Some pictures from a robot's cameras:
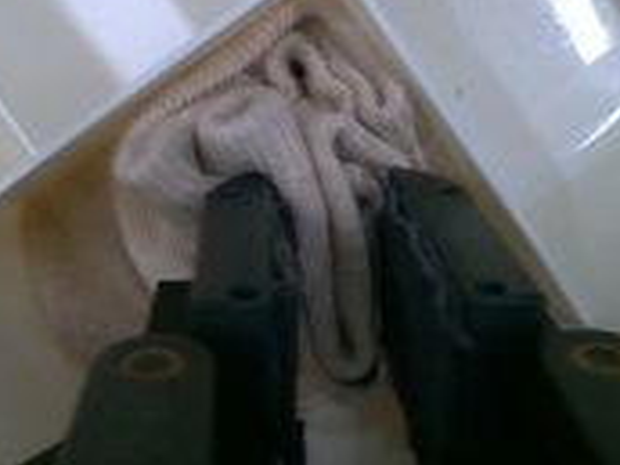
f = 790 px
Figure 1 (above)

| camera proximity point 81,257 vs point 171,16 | point 81,257 |
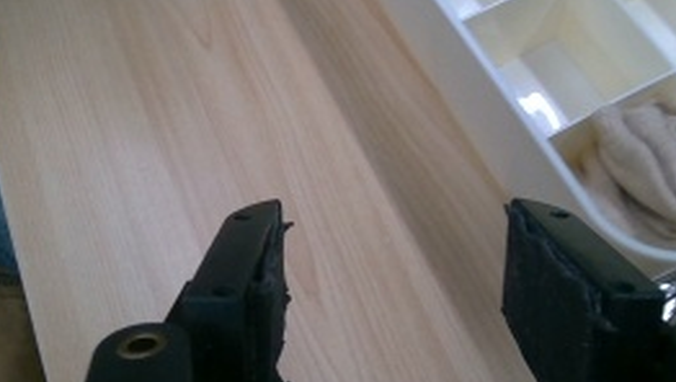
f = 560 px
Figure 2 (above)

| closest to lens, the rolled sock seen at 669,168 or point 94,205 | the rolled sock seen at 669,168 |
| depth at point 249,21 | 29.2 cm |
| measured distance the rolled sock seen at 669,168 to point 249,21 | 20.7 cm |
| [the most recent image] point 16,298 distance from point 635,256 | 30.3 cm |
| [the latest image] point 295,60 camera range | 27.9 cm |
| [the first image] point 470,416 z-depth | 7.6 cm |
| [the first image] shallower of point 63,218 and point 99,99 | point 63,218 |
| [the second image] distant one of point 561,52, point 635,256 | point 561,52 |
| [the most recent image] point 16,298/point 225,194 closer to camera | point 225,194 |
